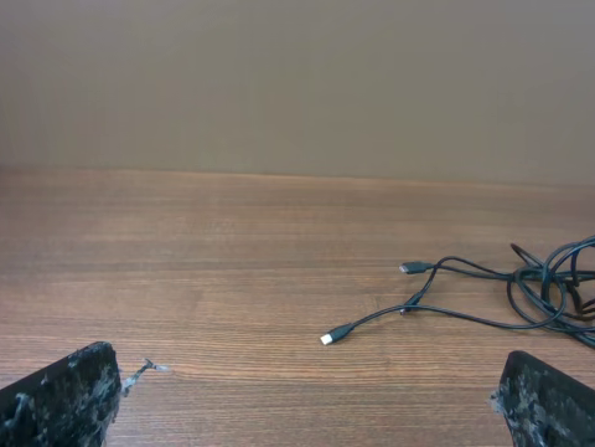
Give me the range from the camera to the plain beige wall @ (315, 75). (in centimeters) Roughly is fine. Format: JSON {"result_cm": 55}
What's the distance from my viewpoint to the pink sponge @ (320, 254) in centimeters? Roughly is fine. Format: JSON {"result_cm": null}
The surface at (132, 276) — depth in centimeters? Roughly is fine. Format: JSON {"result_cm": 40}
How far away from the viewer does the surface at (531, 335) sit in centimeters? Roughly is fine. Format: JSON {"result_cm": 34}
